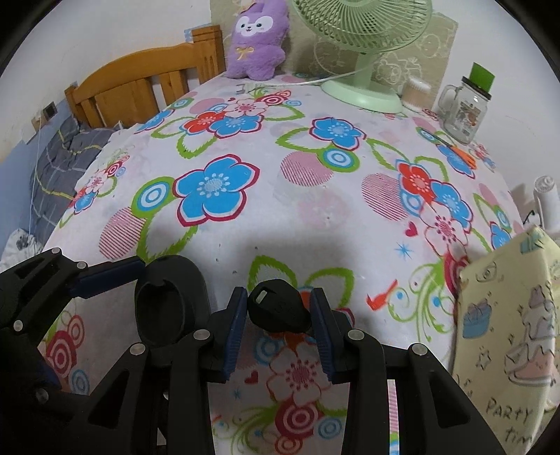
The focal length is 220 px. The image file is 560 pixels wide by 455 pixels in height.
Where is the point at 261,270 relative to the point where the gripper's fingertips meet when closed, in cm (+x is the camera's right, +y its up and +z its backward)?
(-1.3, 1.5, -2.5)

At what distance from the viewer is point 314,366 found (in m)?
0.120

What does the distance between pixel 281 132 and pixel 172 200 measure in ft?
0.515

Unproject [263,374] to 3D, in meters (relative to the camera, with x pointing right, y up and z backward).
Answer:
(-0.009, -0.085, -0.117)

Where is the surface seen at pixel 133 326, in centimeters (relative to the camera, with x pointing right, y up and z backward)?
(-11.0, -6.6, -12.7)

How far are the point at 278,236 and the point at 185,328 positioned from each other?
98mm

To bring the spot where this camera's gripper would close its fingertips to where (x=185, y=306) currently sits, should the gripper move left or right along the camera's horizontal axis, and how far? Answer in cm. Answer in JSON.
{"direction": "left", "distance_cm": 5.1}

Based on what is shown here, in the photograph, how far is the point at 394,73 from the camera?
0.339 meters

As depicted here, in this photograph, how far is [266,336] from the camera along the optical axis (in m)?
0.130

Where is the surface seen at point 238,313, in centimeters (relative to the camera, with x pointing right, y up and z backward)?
(-1.8, -3.4, -9.5)

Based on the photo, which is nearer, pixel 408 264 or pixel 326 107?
pixel 408 264

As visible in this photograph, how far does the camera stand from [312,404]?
0.105 metres

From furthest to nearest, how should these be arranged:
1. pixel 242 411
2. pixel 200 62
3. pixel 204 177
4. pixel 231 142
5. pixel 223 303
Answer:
pixel 200 62 → pixel 231 142 → pixel 204 177 → pixel 223 303 → pixel 242 411

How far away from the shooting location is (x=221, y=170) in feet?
0.688

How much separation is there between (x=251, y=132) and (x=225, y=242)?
0.161 m

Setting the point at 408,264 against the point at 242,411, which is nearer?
the point at 242,411

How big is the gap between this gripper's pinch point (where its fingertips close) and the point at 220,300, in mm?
43

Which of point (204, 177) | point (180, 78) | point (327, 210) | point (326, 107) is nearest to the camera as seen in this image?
point (327, 210)

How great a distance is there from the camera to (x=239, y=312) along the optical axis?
0.316 ft

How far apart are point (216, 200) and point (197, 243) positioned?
46 mm

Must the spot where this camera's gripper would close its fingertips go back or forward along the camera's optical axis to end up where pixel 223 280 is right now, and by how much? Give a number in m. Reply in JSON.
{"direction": "forward", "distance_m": 0.020}

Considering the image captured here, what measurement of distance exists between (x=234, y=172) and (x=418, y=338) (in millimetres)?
223

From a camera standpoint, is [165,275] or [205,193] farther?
[205,193]

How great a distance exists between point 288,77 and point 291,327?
0.494m

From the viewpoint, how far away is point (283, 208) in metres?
0.183

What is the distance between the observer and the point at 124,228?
172 mm

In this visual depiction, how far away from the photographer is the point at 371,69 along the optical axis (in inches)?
11.28
